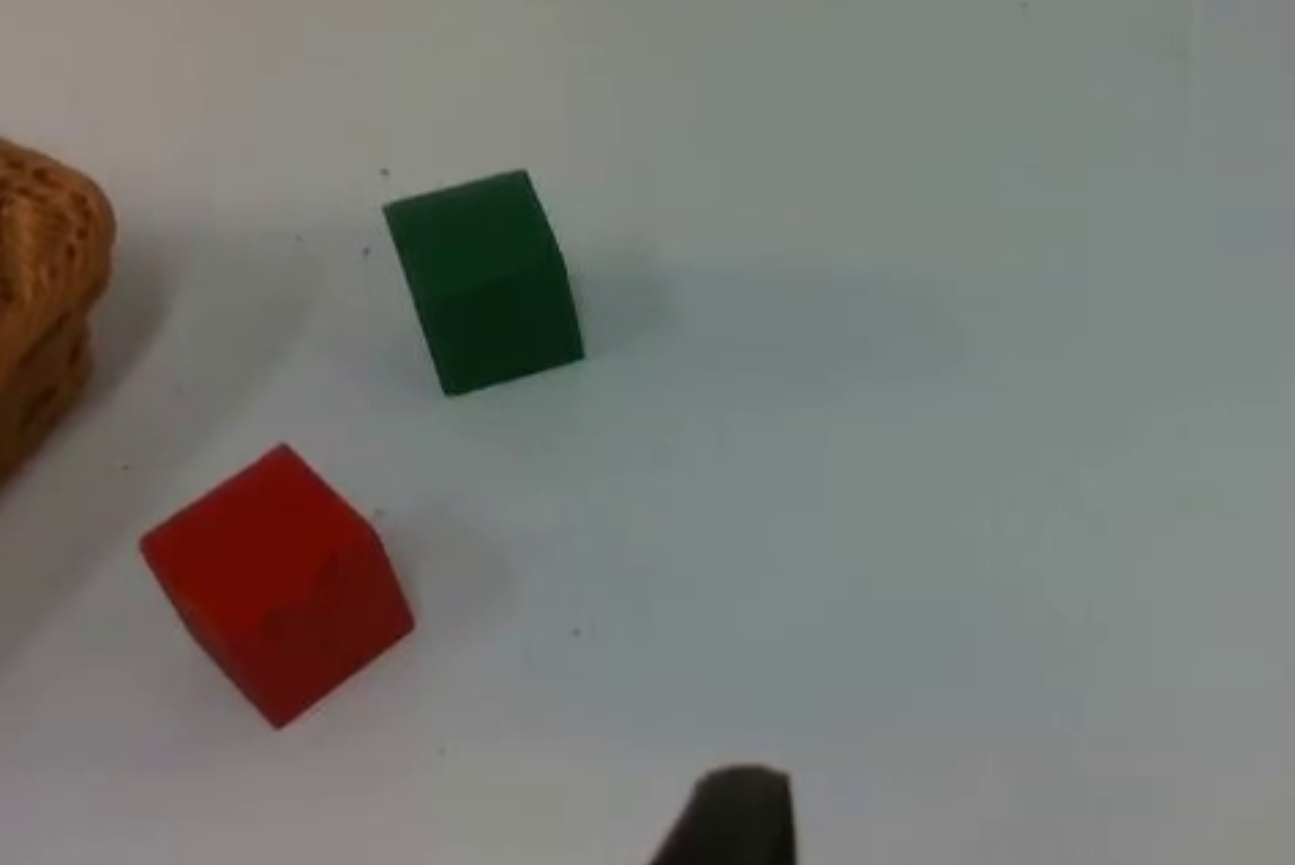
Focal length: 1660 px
For someone looking through this camera's viewfinder, is the red cube located at (273,571) on their left or right? Answer in JSON.
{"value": "left"}
If someone at the camera is told to take the leftmost of the two, which do they pick, the green cube located at (478,252) or the red cube located at (273,571)? Answer in JSON.
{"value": "the red cube"}
In a selfie-style mirrored version of this photo, is the basket located at (55,216) on the right side? Answer in JSON.
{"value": "yes"}
